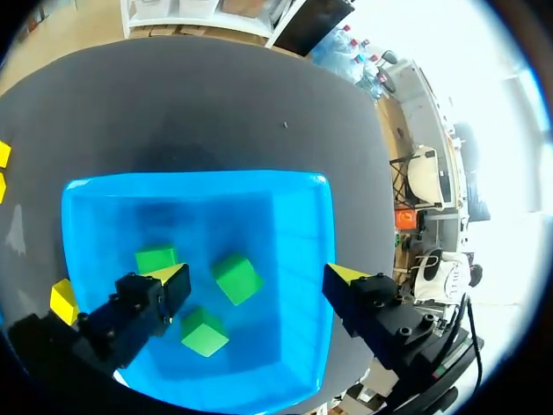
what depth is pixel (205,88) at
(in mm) Approx. 155 mm.
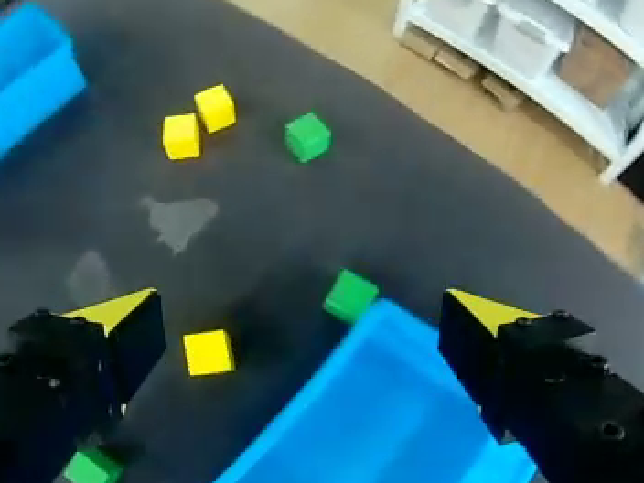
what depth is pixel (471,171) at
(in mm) Approx. 370 mm.
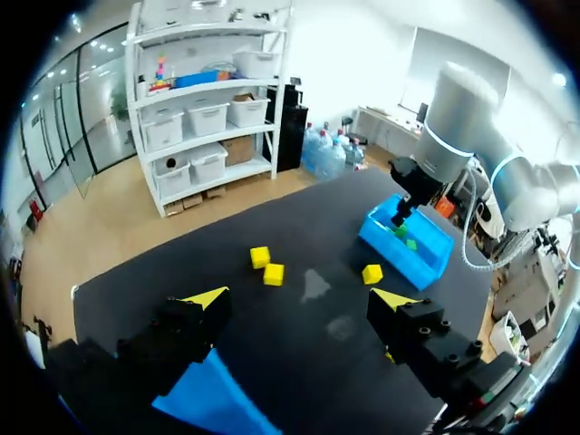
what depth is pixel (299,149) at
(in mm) Approx. 1879 mm.
